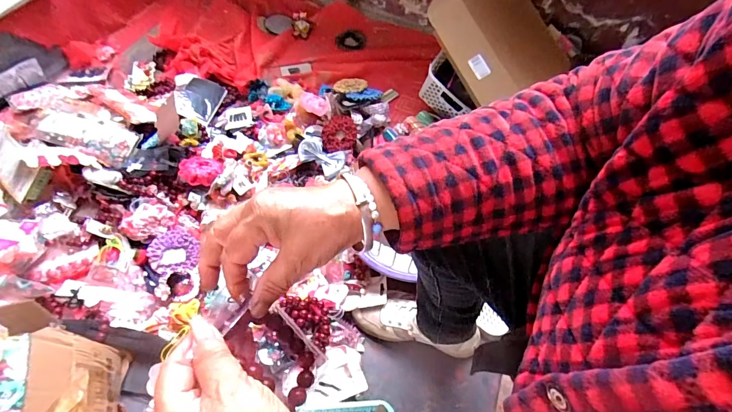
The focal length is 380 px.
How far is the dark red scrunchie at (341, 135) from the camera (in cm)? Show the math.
Edge pixels: (339, 114), (339, 151)
Physical size ~ 9.3 cm
Apparent size = 151 - 114 = 37 px
Distance = focal length * physical size / apparent size = 380 * 9.3 / 37 = 95.5 cm
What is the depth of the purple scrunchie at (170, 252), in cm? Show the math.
Edge pixels: (146, 249), (199, 249)
Physical size ~ 11.1 cm
Apparent size = 199 - 146 = 53 px
Distance = focal length * physical size / apparent size = 380 * 11.1 / 53 = 79.6 cm
